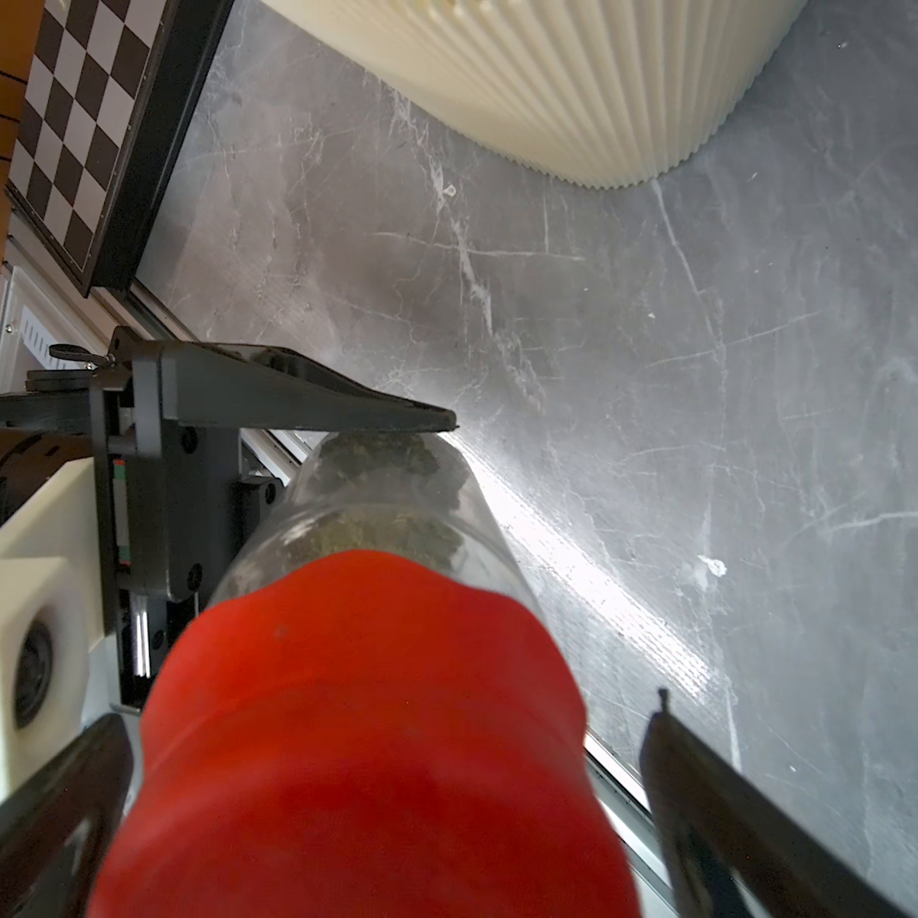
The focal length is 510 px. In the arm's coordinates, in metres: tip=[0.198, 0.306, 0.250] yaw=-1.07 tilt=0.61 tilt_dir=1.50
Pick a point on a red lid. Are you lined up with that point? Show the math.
Red lid: pixel (366, 762)
Where the gripper would land, going straight down: (596, 485)
Error right in the image ≈ 0.019 m, ignoring height (the point only appears left of the landing spot because of the viewpoint)
Error up in the image ≈ 0.029 m, ignoring height (the point only appears below the landing spot because of the viewpoint)
Image right, in the arm's axes = (cos(yaw), sin(yaw)) = (cos(-1.07), sin(-1.07)) = (0.480, -0.877)
Image up, in the arm's axes = (-sin(yaw), cos(yaw)) = (0.877, 0.480)
Move = error right × image right + error up × image up = 0.019 × (0.480, -0.877) + 0.029 × (0.877, 0.480) = (0.035, -0.003) m
Goal = tip + move = (0.198, 0.306) + (0.035, -0.003) = (0.233, 0.303) m
Length of the move = √(0.035² + (-0.003)²) = 0.035 m
Lined up (within 0.02 m)? 0.035 ≥ 0.02, so no
